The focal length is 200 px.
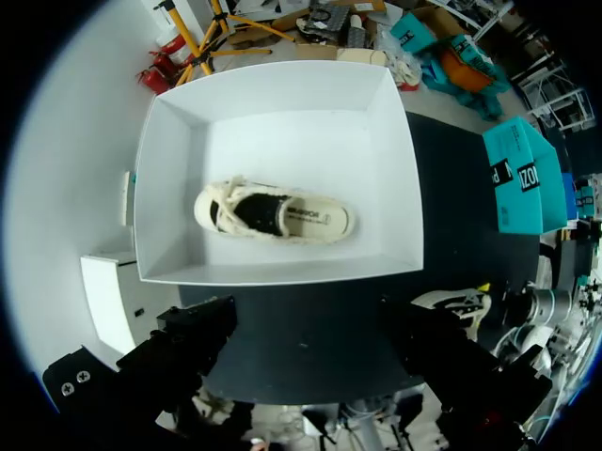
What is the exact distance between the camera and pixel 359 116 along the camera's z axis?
34.2cm

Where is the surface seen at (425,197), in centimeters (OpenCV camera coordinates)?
(23.4, -7.1, 35.0)

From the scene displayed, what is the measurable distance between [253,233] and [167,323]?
0.200 meters

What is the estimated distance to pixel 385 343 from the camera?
1.155 ft

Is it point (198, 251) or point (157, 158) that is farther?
point (198, 251)

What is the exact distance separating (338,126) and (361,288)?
31.1 centimetres

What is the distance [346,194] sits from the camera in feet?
1.127

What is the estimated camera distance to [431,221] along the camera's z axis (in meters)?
0.351

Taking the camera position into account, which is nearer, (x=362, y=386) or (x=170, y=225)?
(x=170, y=225)

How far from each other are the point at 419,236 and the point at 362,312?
0.203 meters

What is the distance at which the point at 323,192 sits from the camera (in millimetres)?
342

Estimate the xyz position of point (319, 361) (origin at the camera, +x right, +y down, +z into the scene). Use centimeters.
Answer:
(1.9, 26.5, 34.9)

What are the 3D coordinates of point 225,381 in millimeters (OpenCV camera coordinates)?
(-203, 359, 345)

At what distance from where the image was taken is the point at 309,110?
13.33 inches

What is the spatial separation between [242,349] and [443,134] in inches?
25.88

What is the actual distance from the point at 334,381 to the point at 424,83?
6.363 feet

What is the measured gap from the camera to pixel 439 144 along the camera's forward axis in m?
0.349

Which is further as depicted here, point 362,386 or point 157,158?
point 362,386

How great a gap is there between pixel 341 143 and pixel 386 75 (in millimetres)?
157

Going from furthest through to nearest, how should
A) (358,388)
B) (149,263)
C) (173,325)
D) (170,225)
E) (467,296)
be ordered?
(358,388)
(467,296)
(170,225)
(149,263)
(173,325)

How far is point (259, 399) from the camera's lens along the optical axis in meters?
0.348

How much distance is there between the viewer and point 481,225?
0.355 m

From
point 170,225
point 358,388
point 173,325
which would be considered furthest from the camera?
point 358,388
